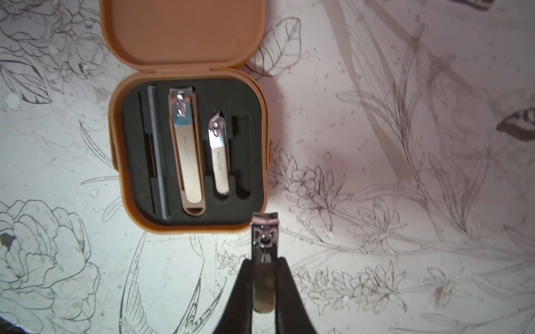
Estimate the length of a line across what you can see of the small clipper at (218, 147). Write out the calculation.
Physical size ≈ 5.5 cm
Endpoints: (215, 113), (223, 194)
Apparent size = √((223 - 215)² + (194 - 113)²) = 81 px
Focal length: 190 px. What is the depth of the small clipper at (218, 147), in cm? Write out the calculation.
Distance from the camera = focal length · physical size / apparent size = 190 · 5.5 / 81 = 12.9 cm
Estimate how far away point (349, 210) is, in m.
0.152
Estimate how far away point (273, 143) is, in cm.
14.5
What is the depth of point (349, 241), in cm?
15.6
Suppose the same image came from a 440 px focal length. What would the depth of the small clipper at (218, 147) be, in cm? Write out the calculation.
Distance from the camera = focal length · physical size / apparent size = 440 · 5.5 / 81 = 29.9 cm
